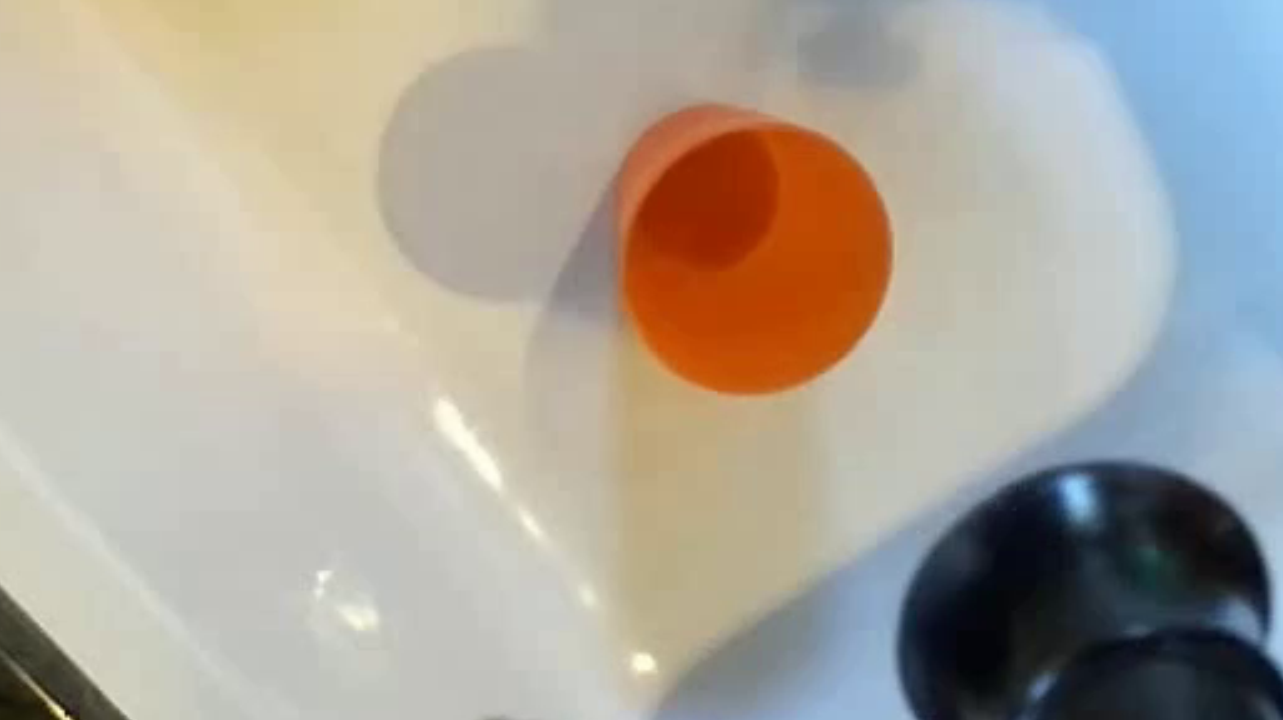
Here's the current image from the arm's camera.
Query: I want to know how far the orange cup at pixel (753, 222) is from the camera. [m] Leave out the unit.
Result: 0.506
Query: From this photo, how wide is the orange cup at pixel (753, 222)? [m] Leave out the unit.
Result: 0.075
